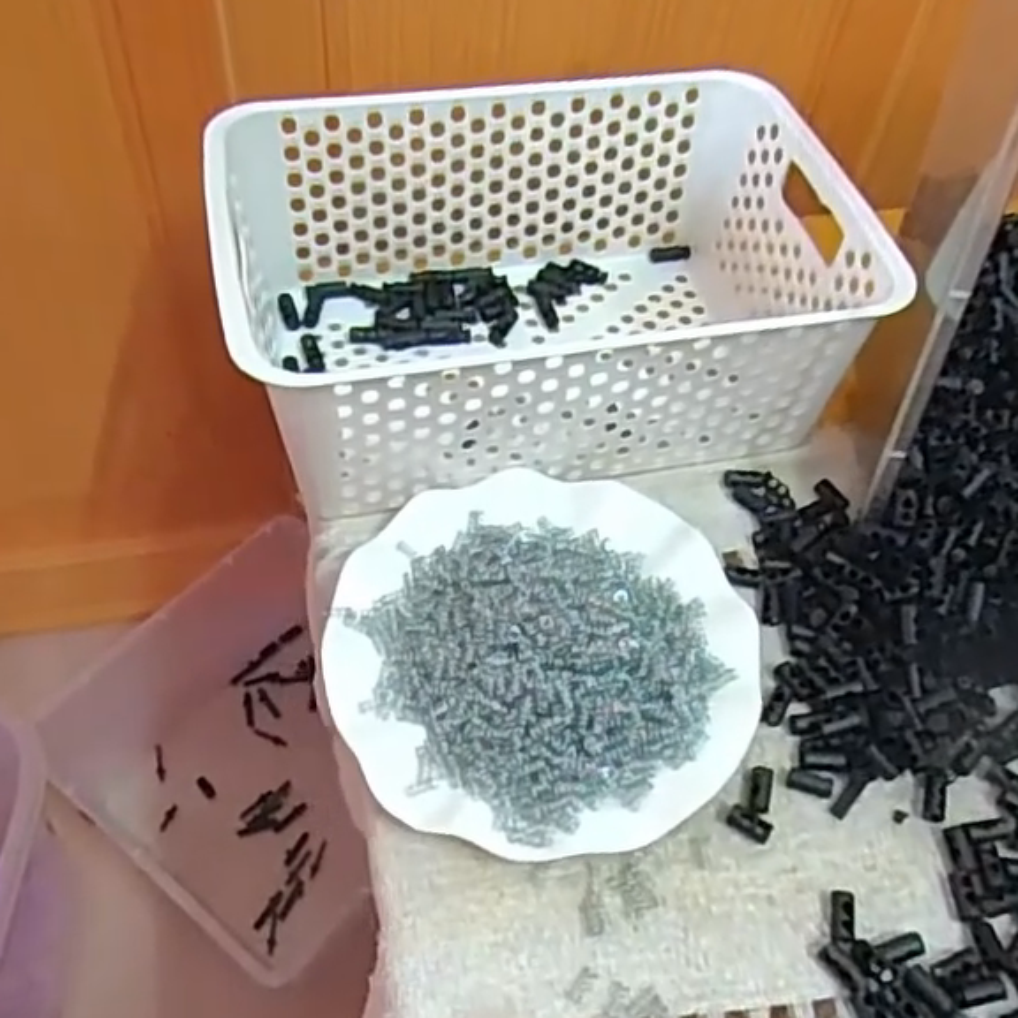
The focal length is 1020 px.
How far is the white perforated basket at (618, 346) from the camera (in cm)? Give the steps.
Opposite edges: (222, 329), (897, 243)
Actual span ≈ 35.5 cm
Apparent span = sqrt((897 - 222)^2 + (329 - 243)^2) = 680 px
Depth = focal length * actual span / apparent span = 1020 * 35.5 / 680 = 53.2 cm
